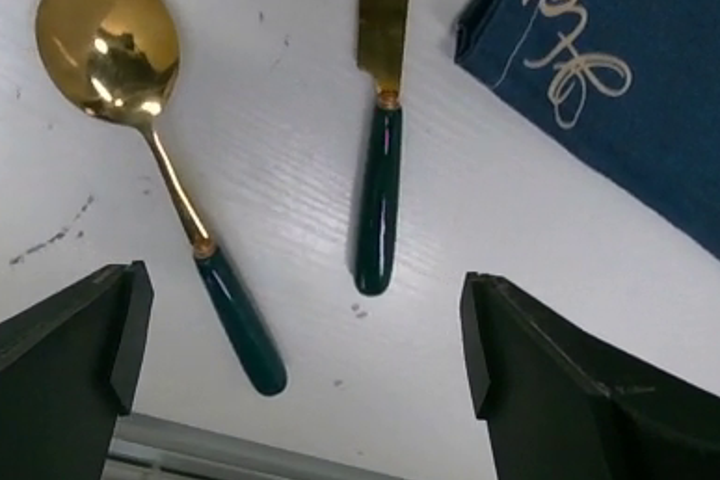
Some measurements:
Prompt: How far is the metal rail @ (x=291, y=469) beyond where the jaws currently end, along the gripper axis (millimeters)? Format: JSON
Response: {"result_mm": 42}

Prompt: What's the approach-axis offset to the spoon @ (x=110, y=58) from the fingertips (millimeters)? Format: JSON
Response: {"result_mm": 93}

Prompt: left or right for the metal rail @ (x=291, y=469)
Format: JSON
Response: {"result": "left"}

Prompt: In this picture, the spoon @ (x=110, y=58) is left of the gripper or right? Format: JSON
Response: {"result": "left"}

